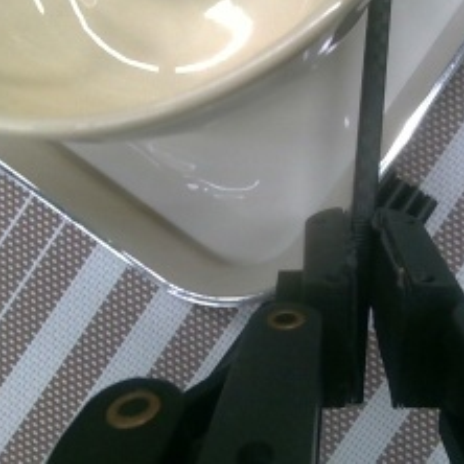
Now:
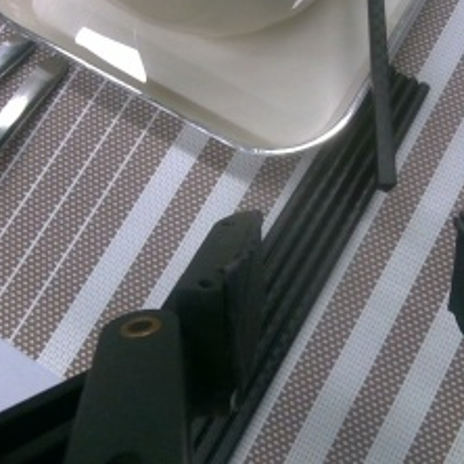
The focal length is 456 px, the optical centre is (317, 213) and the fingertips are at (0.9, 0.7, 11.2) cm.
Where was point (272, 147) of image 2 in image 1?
[204, 293]
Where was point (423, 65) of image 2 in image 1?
[429, 173]
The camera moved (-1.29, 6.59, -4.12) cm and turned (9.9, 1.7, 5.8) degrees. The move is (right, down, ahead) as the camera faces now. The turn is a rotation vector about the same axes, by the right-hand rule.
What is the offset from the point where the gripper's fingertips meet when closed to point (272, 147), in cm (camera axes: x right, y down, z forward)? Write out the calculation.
In image 1: (204, 293)
Lens distortion: small
Corrected for the turn = (204, 293) rotated by (-9.9, -1.7, -5.8) degrees = (197, 391)
Disparity in y = 391 − 147 = 244 px
Pixels from centre = 391 − 213 = 178 px
Depth = (focal length × move down − pixels from centre × move ahead) / disparity = (456 × 6.59 − 178 × (-4.12)) / 244 = (3005.04 − (-733.36)) / 244 = 3738.4 / 244 = 15.3 cm
Right of the camera = (x − centre x) × depth / focal length = (272 − 317) × 15.3 / 456 = -1.5 cm
Down from the camera = (y − centre y) × depth / focal length = (147 − 213) × 15.3 / 456 = -2.2 cm
Offset = (right, down, depth) − fingertips = (-1.5, -2.2, 15.3) − (0.9, 0.7, 11.2) = (-2.4, -2.9, 4.1) cm
If I closed now, would that point be between the fingertips? no
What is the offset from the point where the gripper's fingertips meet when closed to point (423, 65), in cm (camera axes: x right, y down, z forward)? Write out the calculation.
In image 1: (429, 173)
Lens distortion: small
Corrected for the turn = (429, 173) rotated by (-9.9, -1.7, -5.8) degrees = (414, 242)
Disparity in y = 242 − 65 = 177 px
Pixels from centre = 242 − 213 = 29 px
Depth = (focal length × move down − pixels from centre × move ahead) / disparity = (456 × 6.59 − 29 × (-4.12)) / 177 = (3005.04 − (-119.48)) / 177 = 3124.52 / 177 = 17.7 cm
Right of the camera = (x − centre x) × depth / focal length = (423 − 317) × 17.7 / 456 = 4.1 cm
Down from the camera = (y − centre y) × depth / focal length = (65 − 213) × 17.7 / 456 = -5.7 cm
Offset = (right, down, depth) − fingertips = (4.1, -5.7, 17.7) − (0.9, 0.7, 11.2) = (3.2, -6.4, 6.5) cm
If I closed now, would that point be between the fingertips? no
